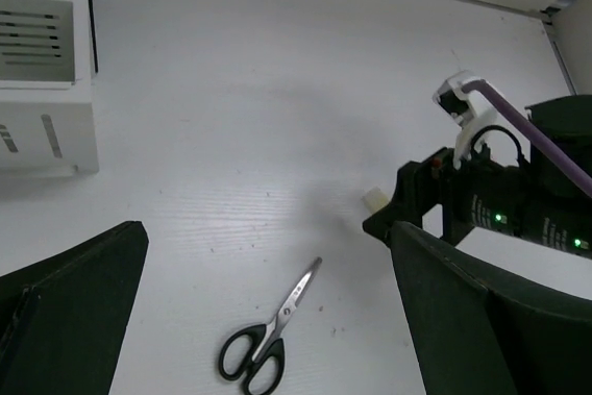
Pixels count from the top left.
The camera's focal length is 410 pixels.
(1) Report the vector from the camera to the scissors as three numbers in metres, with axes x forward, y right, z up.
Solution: (0.396, -0.016, -0.157)
